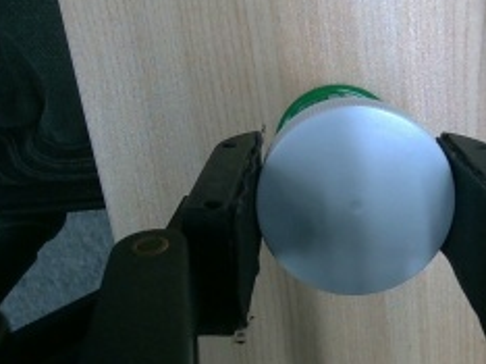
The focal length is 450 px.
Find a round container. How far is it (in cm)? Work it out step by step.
Pixel: (356, 190)
Edge pixels: (268, 152), (442, 240)
Size in pixels = √((442 − 268)² + (240 − 152)²) = 195 px
Actual size ≈ 3.9 cm
Depth = focal length × actual size / size in pixels = 450 × 3.9 / 195 = 9.0 cm
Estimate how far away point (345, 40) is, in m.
0.137
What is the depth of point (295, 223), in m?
0.088
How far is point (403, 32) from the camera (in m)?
0.137
